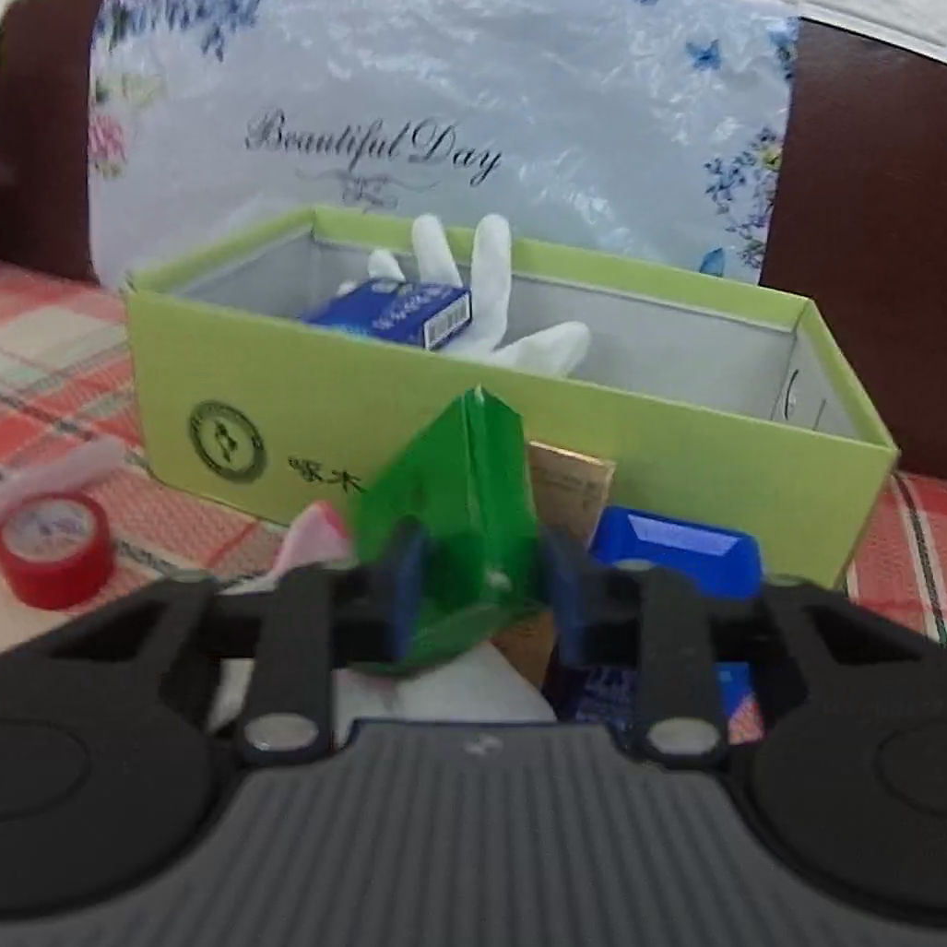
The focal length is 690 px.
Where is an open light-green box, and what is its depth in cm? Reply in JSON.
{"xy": [664, 436], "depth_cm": 20.1}
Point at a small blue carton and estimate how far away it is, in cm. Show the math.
Position in the image: (397, 317)
Endpoints: (320, 305), (471, 320)
Size in the image = √((471 − 320)² + (320 − 305)²) = 152 px
Actual size ≈ 7.0 cm
Depth = focal length × actual size / size in the image = 690 × 7.0 / 152 = 31.8 cm
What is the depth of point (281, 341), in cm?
22.3
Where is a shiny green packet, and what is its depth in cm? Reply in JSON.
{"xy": [457, 500], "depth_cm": 14.0}
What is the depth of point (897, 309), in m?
0.343
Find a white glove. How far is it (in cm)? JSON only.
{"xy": [489, 290], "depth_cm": 33.5}
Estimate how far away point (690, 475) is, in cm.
20.3
